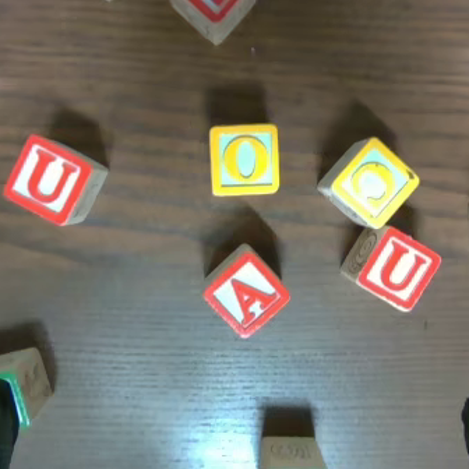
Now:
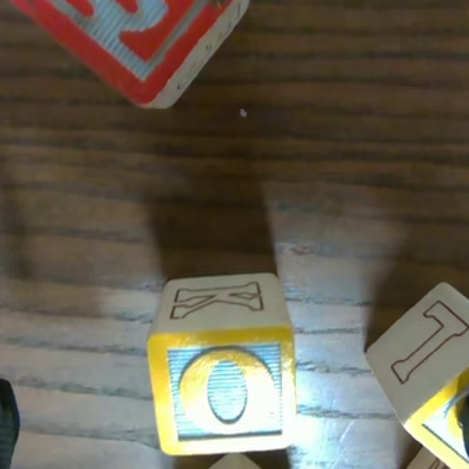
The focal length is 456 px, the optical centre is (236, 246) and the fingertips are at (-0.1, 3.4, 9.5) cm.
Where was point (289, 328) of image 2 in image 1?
[276, 129]
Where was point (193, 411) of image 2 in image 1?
[229, 170]
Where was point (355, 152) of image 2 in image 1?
[307, 71]
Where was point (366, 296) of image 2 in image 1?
[317, 149]
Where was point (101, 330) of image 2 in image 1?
[175, 164]
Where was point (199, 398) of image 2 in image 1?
[233, 163]
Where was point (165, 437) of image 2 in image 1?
[215, 185]
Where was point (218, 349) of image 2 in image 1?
[243, 136]
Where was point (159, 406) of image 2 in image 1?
[214, 167]
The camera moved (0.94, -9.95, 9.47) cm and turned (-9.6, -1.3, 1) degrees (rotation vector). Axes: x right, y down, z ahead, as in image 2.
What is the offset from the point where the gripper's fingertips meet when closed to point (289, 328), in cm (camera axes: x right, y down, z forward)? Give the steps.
Same point in image 1: (276, 129)
Lens distortion: small
Without the rotation = (276, 129) rotated by (9.6, 1.3, -1) degrees = (286, 42)
Parallax in y = 42 - 328 = -286 px
Pixels from centre = 42 - 246 = -204 px
Depth = (focal length * move down - pixels from centre * move ahead) / parallax = (456 * (-9.95) - (-204) * 9.47) / (-286) = (-4537.2 - (-1931.88)) / (-286) = -2605.32 / (-286) = 9.1 cm
Right of the camera = (x - centre x) * depth / focal length = (289 - 236) * 9.1 / 456 = 1.1 cm
Down from the camera = (y - centre y) * depth / focal length = (328 - 246) * 9.1 / 456 = 1.6 cm
Offset = (right, down, depth) - fingertips = (1.1, 1.6, 9.1) - (-0.1, 3.4, 9.5) = (1.2, -1.8, -0.4) cm
Would the fingertips close on that exact spot? maybe
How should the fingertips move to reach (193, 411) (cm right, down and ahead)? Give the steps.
Same point in image 1: (229, 170)
Lens distortion: small
Without the rotation = (229, 170) rotated by (9.6, 1.3, -1) degrees = (237, 88)
Parallax in y = 88 - 411 = -323 px
Pixels from centre = 88 - 246 = -158 px
Depth = (focal length * move down - pixels from centre * move ahead) / parallax = (456 * (-9.95) - (-158) * 9.47) / (-323) = (-4537.2 - (-1496.26)) / (-323) = -3040.94 / (-323) = 9.4 cm
Right of the camera = (x - centre x) * depth / focal length = (193 - 236) * 9.4 / 456 = -0.9 cm
Down from the camera = (y - centre y) * depth / focal length = (411 - 246) * 9.4 / 456 = 3.4 cm
Offset = (right, down, depth) - fingertips = (-0.9, 3.4, 9.4) - (-0.1, 3.4, 9.5) = (-0.8, 0.0, -0.1) cm
Would the fingertips close on that exact spot? yes
